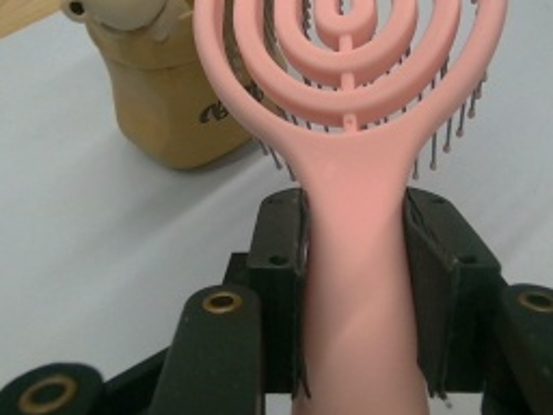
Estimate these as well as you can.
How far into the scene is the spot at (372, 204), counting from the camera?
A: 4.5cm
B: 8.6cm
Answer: B
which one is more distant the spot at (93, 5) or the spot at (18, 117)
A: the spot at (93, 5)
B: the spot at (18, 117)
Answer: B
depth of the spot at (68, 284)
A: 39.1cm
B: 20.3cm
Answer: B
